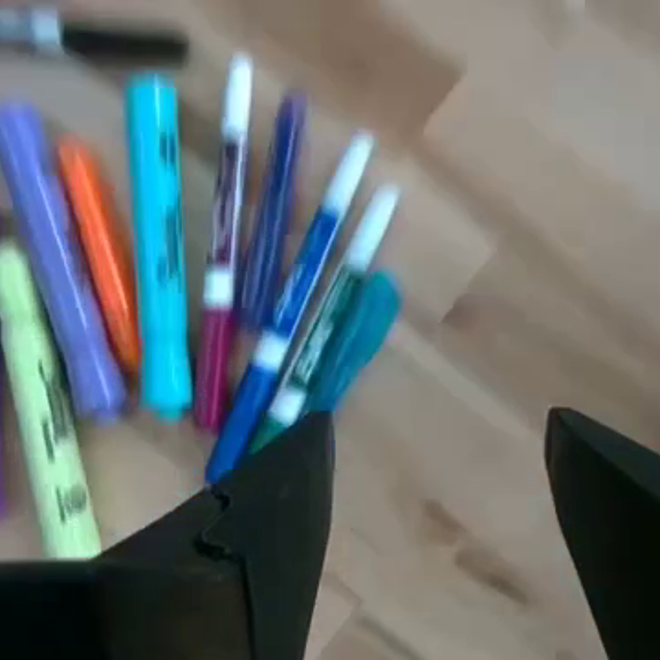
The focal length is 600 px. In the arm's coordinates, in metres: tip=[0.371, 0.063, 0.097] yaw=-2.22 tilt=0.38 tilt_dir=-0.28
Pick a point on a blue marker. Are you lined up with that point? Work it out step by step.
Blue marker: pixel (153, 134)
Going straight down, the gripper lands at: (463, 381)
Offset right in the picture: about -0.109 m
Offset up in the picture: about 0.088 m
Picture right, in the arm's axes = (cos(yaw), sin(yaw)) = (cos(-2.22), sin(-2.22)) = (-0.605, -0.797)
Picture up, in the arm's axes = (-sin(yaw), cos(yaw)) = (0.797, -0.605)
Move = offset right * picture right + offset up * picture up = -0.109 * (-0.605, -0.797) + 0.088 * (0.797, -0.605) = (0.136, 0.034) m
Target = tip + move = (0.371, 0.063) + (0.136, 0.034) = (0.507, 0.097) m
Distance to move = sqrt(0.136^2 + 0.034^2) = 0.140 m
Lined up (within 0.02 m)? 0.140 >= 0.02, so no
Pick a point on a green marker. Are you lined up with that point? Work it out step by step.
Green marker: pixel (376, 217)
Going straight down, the gripper lands at: (463, 381)
Offset right in the picture: about -0.030 m
Offset up in the picture: about 0.060 m
Picture right, in the arm's axes = (cos(yaw), sin(yaw)) = (cos(-2.22), sin(-2.22)) = (-0.605, -0.797)
Picture up, in the arm's axes = (-sin(yaw), cos(yaw)) = (0.797, -0.605)
Move = offset right * picture right + offset up * picture up = -0.030 * (-0.605, -0.797) + 0.060 * (0.797, -0.605) = (0.066, -0.012) m
Target = tip + move = (0.371, 0.063) + (0.066, -0.012) = (0.437, 0.051) m
Distance to move = sqrt(0.066^2 + (-0.012)^2) = 0.067 m
Lined up (within 0.02 m)? 0.067 >= 0.02, so no
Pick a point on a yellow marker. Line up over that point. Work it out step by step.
Yellow marker: pixel (32, 358)
Going straight down, the gripper lands at: (463, 381)
Offset right in the picture: about -0.154 m
Offset up in the picture: about 0.008 m
Picture right, in the arm's axes = (cos(yaw), sin(yaw)) = (cos(-2.22), sin(-2.22)) = (-0.605, -0.797)
Picture up, in the arm's axes = (-sin(yaw), cos(yaw)) = (0.797, -0.605)
Move = offset right * picture right + offset up * picture up = -0.154 * (-0.605, -0.797) + 0.008 * (0.797, -0.605) = (0.100, 0.118) m
Target = tip + move = (0.371, 0.063) + (0.100, 0.118) = (0.471, 0.181) m
Distance to move = sqrt(0.100^2 + 0.118^2) = 0.155 m
Already lined up (within 0.02 m)? 0.155 >= 0.02, so no
